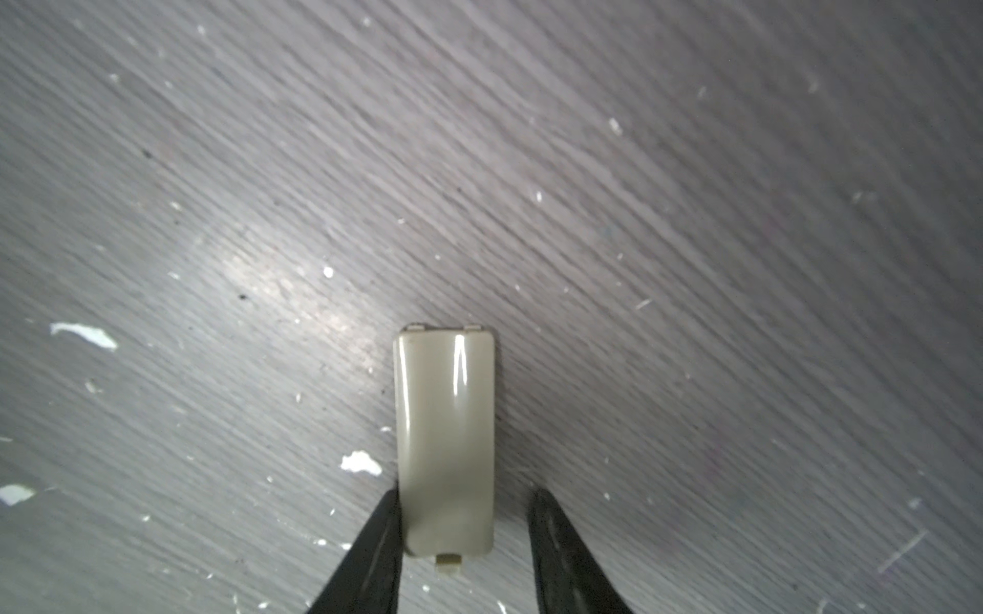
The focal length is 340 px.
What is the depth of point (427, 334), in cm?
7.9
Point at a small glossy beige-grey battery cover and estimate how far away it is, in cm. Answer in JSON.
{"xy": [445, 361], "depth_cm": 7.9}
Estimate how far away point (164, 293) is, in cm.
8.3
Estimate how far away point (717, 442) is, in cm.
8.9
